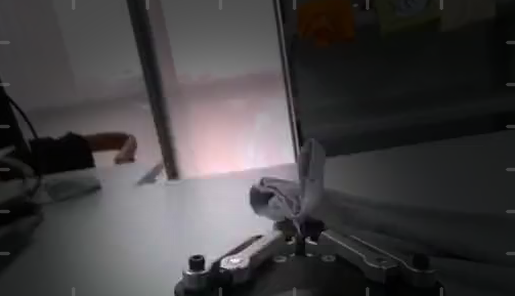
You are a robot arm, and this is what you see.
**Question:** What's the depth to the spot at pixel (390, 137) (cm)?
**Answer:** ~149 centimeters

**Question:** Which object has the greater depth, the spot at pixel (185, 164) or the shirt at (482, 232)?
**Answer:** the spot at pixel (185, 164)

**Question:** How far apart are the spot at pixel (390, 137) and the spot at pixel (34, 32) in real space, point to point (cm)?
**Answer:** ~184 centimeters

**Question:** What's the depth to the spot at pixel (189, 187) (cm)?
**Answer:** ~62 centimeters

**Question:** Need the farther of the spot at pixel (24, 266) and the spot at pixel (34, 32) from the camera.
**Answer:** the spot at pixel (34, 32)

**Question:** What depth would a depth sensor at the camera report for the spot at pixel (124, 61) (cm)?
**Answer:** ~177 centimeters

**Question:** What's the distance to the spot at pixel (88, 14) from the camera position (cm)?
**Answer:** ~173 centimeters

